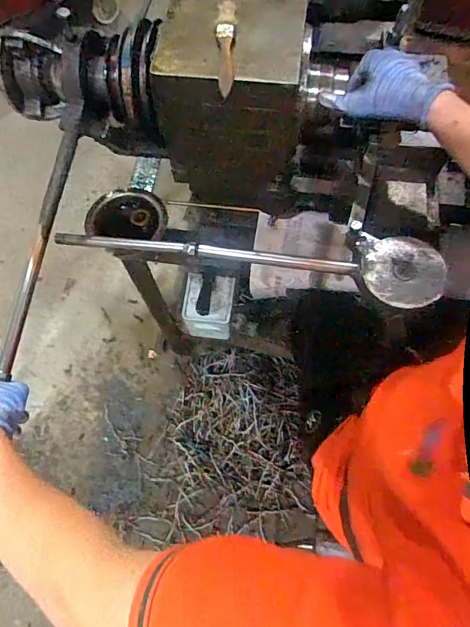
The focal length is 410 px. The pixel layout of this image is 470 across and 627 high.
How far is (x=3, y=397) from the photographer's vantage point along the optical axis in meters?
0.421

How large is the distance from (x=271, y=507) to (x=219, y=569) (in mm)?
1057

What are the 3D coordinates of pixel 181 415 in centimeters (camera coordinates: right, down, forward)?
(-17.1, 32.4, 129.1)

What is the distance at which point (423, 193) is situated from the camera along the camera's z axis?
562 mm

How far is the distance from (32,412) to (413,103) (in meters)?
1.330

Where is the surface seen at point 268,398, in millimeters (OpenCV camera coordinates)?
(101, 255, 1214)

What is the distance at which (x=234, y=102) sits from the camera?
490 millimetres

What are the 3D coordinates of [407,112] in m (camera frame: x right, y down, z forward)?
(0.194, -0.227, 0.458)

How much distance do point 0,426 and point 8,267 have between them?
4.689 feet

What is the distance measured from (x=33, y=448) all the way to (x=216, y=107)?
120.2cm

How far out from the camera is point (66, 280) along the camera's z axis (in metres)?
1.495

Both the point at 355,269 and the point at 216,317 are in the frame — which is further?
the point at 216,317

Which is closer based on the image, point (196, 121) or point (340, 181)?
point (196, 121)

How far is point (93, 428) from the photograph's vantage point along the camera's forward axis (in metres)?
1.295

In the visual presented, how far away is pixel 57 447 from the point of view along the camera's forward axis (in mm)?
1282

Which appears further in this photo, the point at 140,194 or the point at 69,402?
the point at 69,402

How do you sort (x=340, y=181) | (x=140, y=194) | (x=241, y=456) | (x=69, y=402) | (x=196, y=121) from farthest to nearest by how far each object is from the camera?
(x=69, y=402) > (x=241, y=456) > (x=140, y=194) > (x=340, y=181) > (x=196, y=121)

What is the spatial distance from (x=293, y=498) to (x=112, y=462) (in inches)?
22.08

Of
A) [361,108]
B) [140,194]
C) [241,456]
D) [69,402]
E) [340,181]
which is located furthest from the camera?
[69,402]

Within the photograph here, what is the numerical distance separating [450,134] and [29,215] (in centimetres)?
171.2

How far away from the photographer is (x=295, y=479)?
1196mm

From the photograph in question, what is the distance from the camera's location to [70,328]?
1.418 metres

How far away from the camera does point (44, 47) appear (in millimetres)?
540
